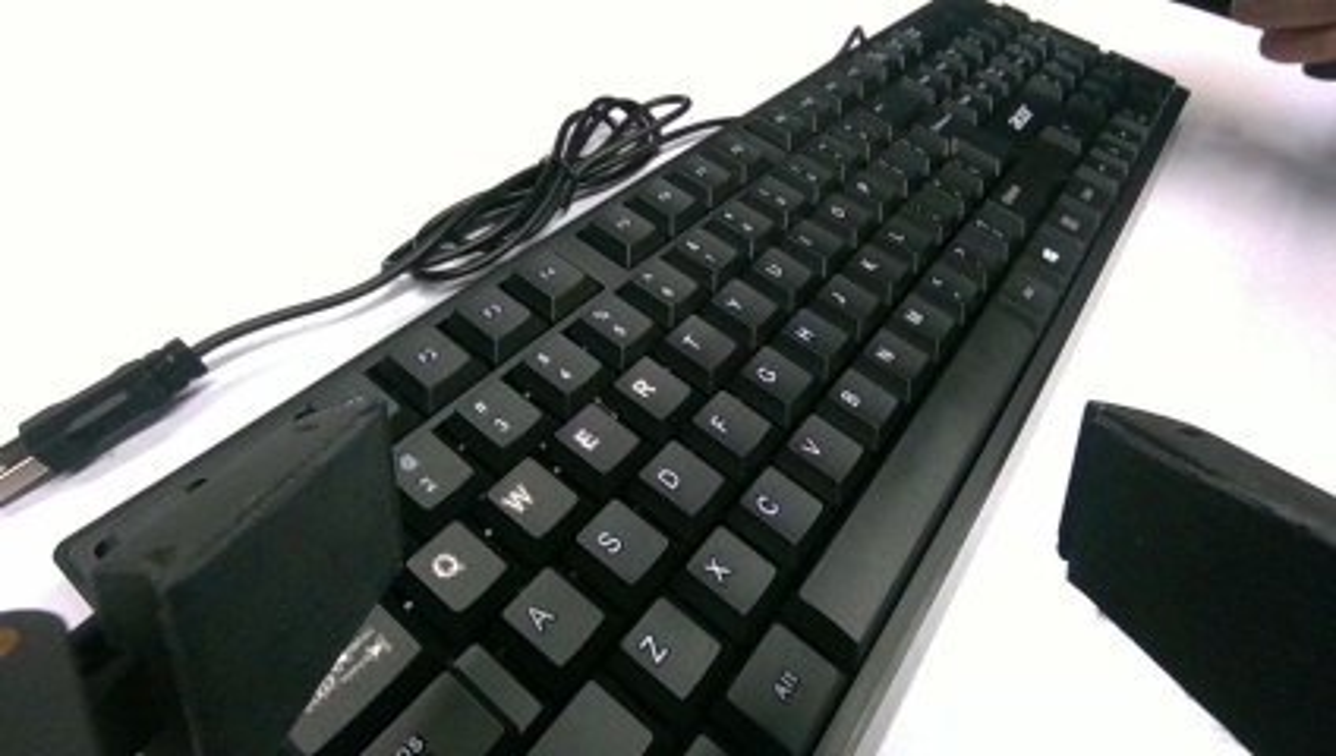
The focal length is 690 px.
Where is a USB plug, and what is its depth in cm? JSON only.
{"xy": [77, 429], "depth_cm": 14.2}
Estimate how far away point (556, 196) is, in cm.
21.4
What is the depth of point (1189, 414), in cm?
20.1
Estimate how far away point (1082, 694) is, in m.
0.142
